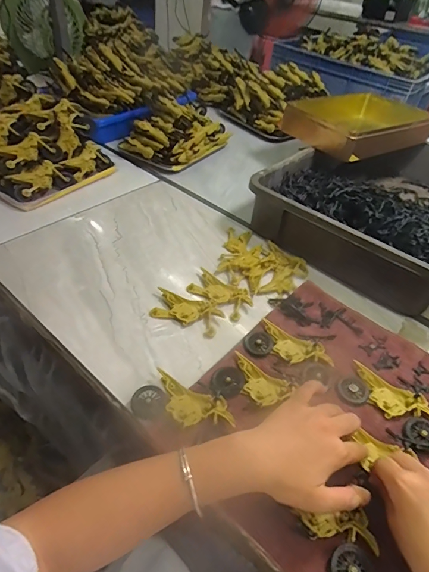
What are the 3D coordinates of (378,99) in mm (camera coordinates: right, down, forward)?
(410, -469, 912)

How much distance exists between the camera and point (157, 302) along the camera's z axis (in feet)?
1.697

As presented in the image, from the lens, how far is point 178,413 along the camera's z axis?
0.388m

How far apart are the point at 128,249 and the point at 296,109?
0.482m

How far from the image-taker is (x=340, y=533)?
1.062 feet

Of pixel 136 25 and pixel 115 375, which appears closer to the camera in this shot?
pixel 115 375

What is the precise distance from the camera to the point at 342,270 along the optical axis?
2.007 feet

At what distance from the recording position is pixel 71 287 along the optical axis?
51.5 cm

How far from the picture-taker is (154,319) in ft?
1.638

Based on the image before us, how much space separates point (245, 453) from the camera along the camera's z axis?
308mm

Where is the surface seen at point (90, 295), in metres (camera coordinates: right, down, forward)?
(-0.179, 0.014, 0.513)

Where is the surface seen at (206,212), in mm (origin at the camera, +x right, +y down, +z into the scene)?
(-16, -144, 706)

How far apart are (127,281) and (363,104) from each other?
0.771 meters

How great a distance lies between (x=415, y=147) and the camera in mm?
834

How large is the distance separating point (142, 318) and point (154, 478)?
0.238 metres

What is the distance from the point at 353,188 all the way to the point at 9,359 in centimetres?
67.0

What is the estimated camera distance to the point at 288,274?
592mm

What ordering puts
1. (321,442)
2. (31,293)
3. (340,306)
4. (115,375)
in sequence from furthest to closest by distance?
1. (340,306)
2. (31,293)
3. (115,375)
4. (321,442)

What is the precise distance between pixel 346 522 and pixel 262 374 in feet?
0.542

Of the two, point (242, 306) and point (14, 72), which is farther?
point (14, 72)

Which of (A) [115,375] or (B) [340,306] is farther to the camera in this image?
(B) [340,306]

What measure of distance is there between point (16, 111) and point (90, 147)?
0.466 ft

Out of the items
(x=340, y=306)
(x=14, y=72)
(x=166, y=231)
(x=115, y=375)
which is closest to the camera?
(x=115, y=375)
